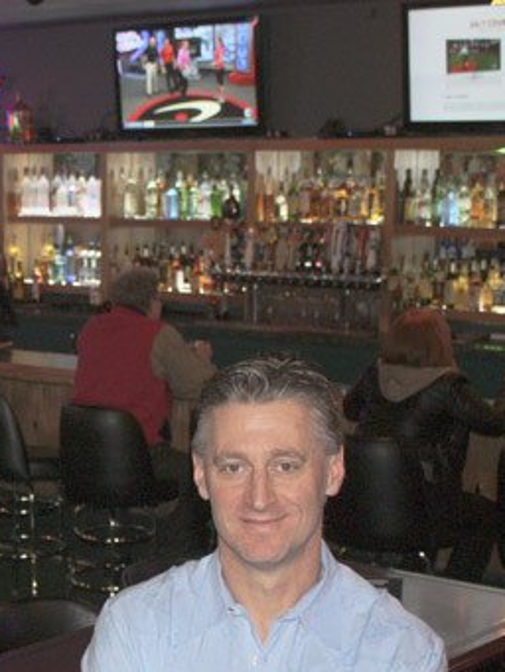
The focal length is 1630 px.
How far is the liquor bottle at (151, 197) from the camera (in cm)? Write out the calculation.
Edges: (153, 175), (152, 218)
Real size ≈ 30.1 cm
Size in pixels = sqrt((153 - 152)^2 + (218 - 175)^2) = 43 px
Depth = focal length * real size / size in pixels = 1630 * 30.1 / 43 = 1141.0 cm
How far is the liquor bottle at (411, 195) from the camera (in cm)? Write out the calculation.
Edges: (409, 167), (409, 223)
Real size ≈ 33.2 cm
Size in pixels = 223 - 167 = 56 px
Depth = focal length * real size / size in pixels = 1630 * 33.2 / 56 = 966.4 cm
